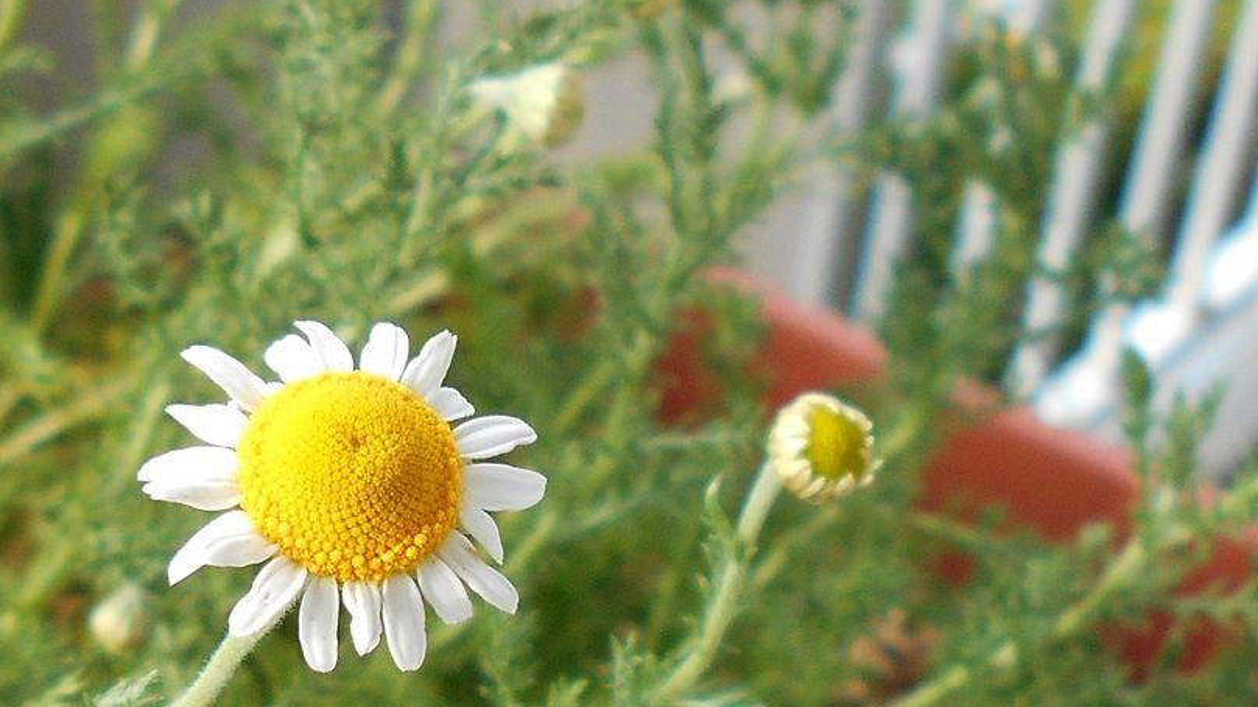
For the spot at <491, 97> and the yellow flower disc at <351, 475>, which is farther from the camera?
The spot at <491, 97>

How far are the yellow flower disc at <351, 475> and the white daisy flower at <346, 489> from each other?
0.1 centimetres

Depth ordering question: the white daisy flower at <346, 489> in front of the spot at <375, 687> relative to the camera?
Yes

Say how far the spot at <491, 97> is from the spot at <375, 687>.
5.8 centimetres

